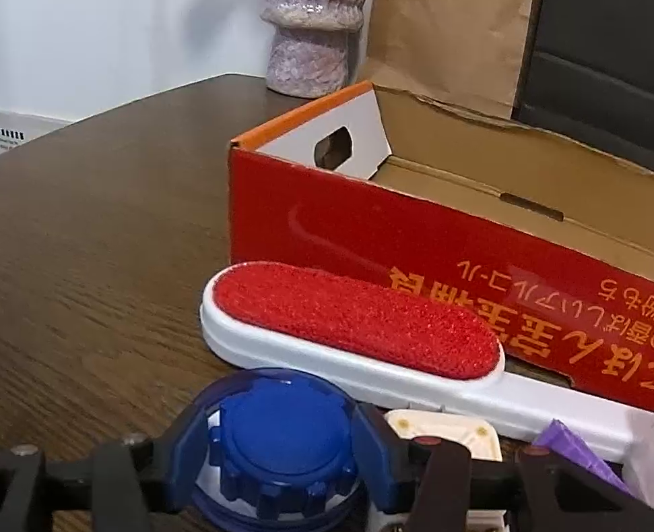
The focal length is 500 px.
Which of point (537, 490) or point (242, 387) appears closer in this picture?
point (537, 490)

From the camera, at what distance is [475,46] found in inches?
21.07

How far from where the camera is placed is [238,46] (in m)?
0.735

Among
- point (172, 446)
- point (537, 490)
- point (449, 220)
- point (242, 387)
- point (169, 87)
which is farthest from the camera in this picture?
point (169, 87)

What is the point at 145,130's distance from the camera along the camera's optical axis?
46.3 centimetres

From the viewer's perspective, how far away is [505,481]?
0.088m

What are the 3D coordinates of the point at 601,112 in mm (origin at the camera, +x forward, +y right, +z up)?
(476, 305, 172)

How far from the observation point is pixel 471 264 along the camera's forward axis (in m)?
0.214

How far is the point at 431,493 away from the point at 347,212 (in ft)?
0.527

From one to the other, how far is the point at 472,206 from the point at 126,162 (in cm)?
28.7

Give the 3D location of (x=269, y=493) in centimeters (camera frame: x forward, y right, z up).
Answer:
(12.0, -1.4, -5.9)

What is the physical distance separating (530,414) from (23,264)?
0.907ft

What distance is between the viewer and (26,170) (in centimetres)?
36.7

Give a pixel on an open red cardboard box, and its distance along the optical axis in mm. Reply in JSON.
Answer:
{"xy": [482, 247], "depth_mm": 209}

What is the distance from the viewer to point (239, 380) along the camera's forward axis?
0.148 m

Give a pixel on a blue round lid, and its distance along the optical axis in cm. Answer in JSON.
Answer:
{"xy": [280, 450], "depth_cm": 13.0}

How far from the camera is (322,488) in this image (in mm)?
125

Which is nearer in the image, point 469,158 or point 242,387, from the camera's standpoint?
point 242,387

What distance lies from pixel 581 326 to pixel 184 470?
18.2cm
